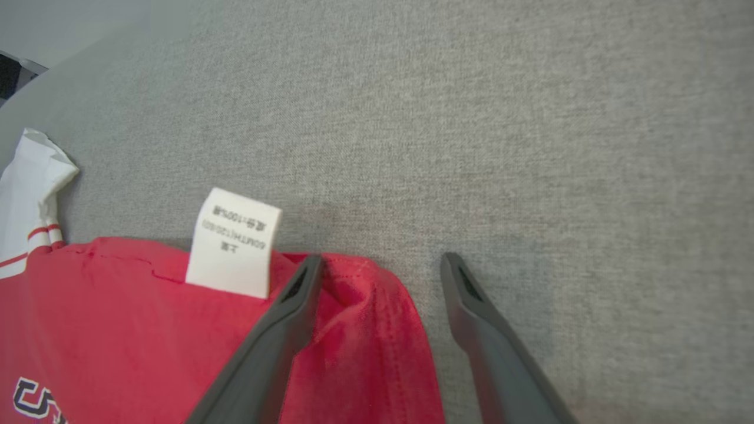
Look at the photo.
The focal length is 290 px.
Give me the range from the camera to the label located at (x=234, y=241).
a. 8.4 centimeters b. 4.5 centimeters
a

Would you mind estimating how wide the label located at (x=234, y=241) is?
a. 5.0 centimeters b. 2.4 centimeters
b

